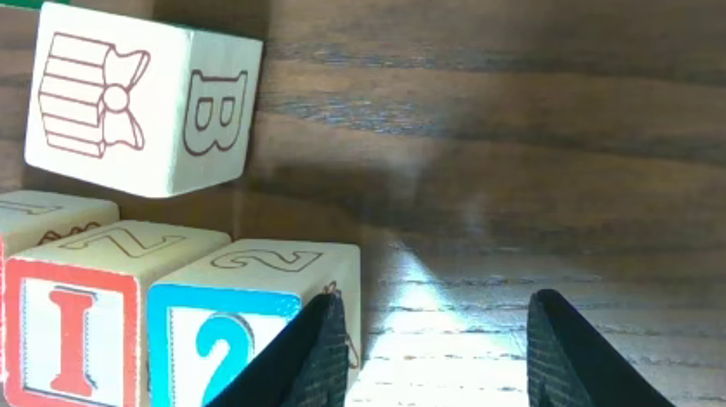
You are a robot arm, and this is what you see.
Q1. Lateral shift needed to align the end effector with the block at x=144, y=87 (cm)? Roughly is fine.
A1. Left by 5 centimeters

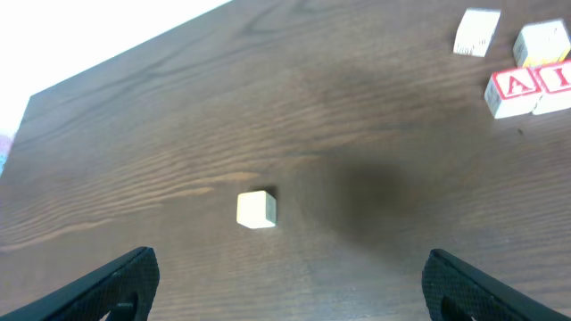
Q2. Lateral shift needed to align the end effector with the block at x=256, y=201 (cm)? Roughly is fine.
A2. Left by 3 centimeters

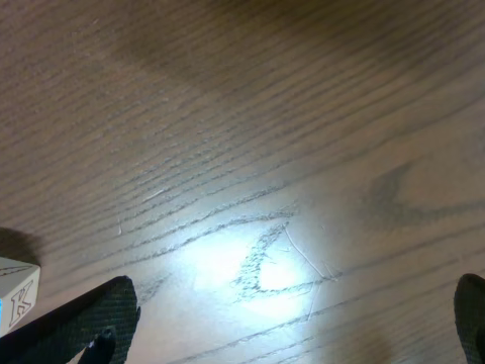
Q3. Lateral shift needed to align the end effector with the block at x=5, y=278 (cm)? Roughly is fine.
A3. Left by 15 centimeters

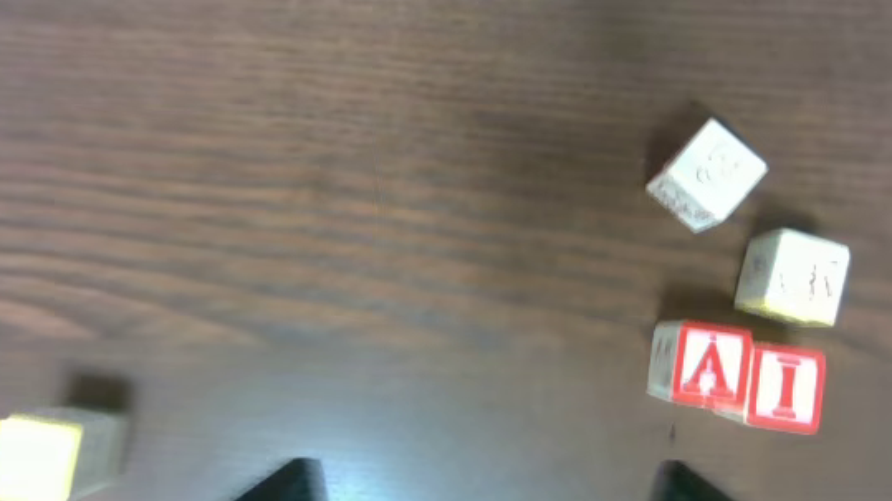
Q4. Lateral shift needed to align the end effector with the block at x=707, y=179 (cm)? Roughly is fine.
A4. Right by 9 centimeters

